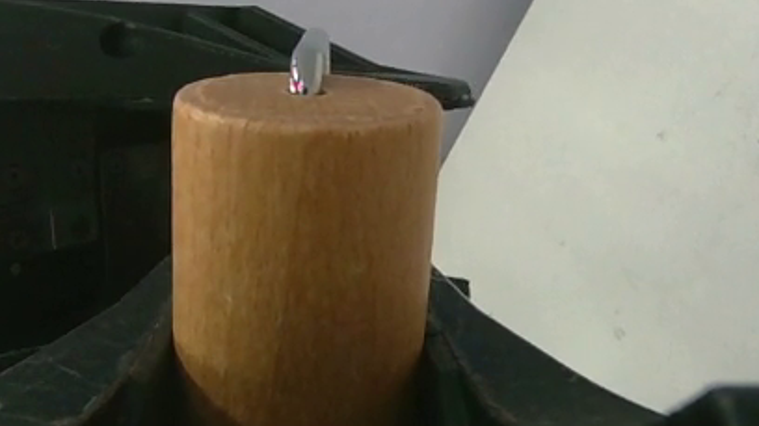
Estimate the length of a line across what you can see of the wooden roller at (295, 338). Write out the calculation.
Actual size ≈ 3.0 cm
Endpoints: (175, 338), (423, 338)
Apparent size = 423 - 175 = 248 px
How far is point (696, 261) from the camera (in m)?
0.43
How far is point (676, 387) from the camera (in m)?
0.41
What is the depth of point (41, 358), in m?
0.09
